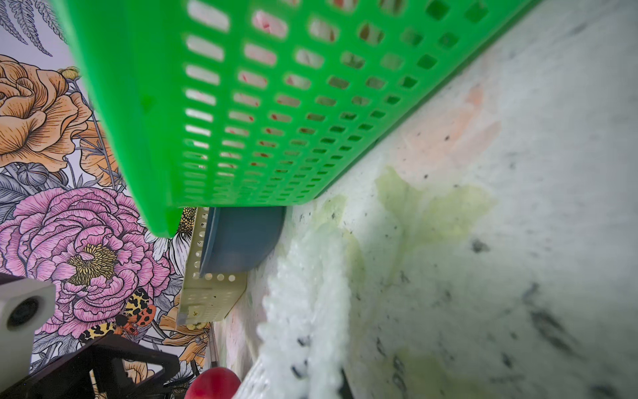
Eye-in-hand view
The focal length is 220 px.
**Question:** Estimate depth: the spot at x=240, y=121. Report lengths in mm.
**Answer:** approx. 77 mm

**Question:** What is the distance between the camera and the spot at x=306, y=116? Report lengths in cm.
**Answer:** approx. 8.3 cm

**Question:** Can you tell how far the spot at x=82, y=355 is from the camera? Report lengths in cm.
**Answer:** approx. 20.4 cm

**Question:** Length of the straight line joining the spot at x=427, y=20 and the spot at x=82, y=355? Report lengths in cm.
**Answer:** approx. 33.1 cm

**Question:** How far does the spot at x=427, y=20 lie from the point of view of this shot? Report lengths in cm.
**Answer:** approx. 6.0 cm

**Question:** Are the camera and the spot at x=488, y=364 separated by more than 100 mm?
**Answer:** no

